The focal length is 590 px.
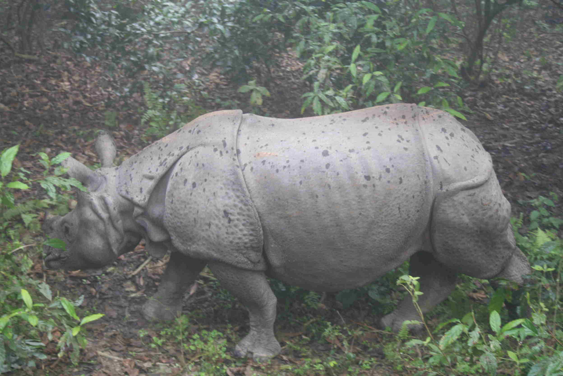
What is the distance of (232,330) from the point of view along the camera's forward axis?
5.16 meters

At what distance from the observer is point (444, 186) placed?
14.4 ft

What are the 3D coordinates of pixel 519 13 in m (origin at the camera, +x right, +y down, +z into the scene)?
(4.23, -3.10, 10.50)

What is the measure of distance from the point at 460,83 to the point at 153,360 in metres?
6.10

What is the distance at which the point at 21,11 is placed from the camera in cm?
880

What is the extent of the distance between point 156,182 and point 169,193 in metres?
0.19

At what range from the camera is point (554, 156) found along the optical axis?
7.59 meters

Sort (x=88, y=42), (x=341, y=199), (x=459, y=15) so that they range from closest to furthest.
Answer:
(x=341, y=199), (x=88, y=42), (x=459, y=15)

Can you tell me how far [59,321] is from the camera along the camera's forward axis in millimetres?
4461

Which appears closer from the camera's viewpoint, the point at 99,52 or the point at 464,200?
the point at 464,200

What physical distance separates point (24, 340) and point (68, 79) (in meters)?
5.47

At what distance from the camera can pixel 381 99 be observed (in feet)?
19.9

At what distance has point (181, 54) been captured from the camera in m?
7.84

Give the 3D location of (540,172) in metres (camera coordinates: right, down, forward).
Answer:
(3.23, -0.19, 7.35)

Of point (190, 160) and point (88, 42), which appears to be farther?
point (88, 42)

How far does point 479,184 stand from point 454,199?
22 cm

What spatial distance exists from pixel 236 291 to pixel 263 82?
4.22 meters

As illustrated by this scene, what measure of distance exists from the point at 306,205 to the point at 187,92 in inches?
165

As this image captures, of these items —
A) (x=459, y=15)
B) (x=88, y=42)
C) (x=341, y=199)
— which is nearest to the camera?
(x=341, y=199)

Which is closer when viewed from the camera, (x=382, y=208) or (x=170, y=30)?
(x=382, y=208)

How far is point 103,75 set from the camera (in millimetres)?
8883

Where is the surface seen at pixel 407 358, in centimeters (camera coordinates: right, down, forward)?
(99, 133, 462)

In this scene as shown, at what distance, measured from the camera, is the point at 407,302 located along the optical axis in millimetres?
5219
